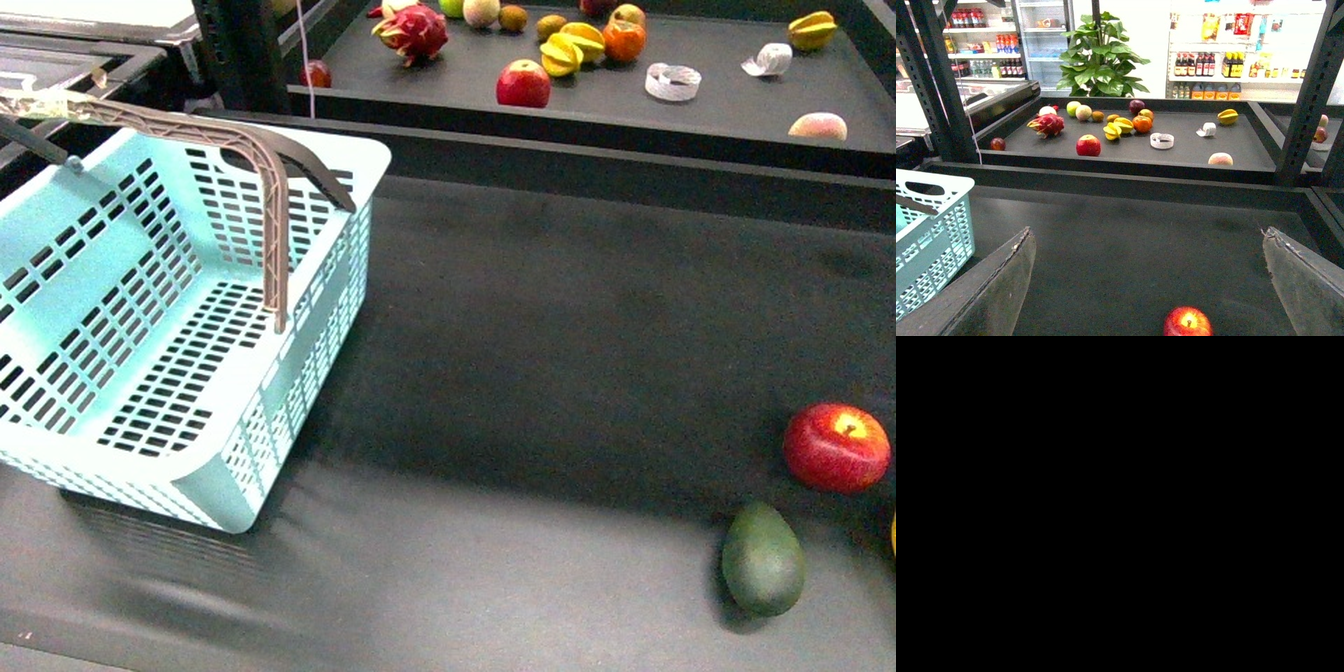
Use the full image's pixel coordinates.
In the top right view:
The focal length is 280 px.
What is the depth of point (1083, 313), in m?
0.535
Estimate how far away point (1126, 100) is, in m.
1.580
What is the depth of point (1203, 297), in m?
0.553
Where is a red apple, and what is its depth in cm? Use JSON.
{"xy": [1188, 323], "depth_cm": 45.4}
